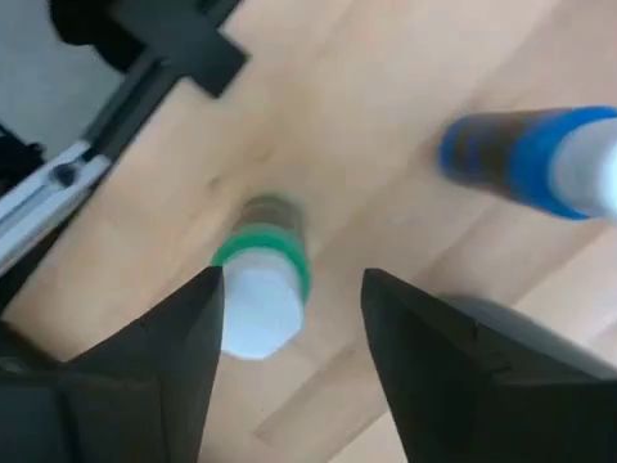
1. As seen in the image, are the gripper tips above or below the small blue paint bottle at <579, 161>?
below
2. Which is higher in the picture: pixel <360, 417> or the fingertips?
the fingertips
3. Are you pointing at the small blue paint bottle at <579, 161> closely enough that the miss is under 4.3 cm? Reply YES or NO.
NO
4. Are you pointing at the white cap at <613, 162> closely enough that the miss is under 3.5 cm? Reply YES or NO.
NO
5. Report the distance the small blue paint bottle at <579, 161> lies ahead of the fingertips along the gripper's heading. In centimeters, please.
approx. 1.2 cm
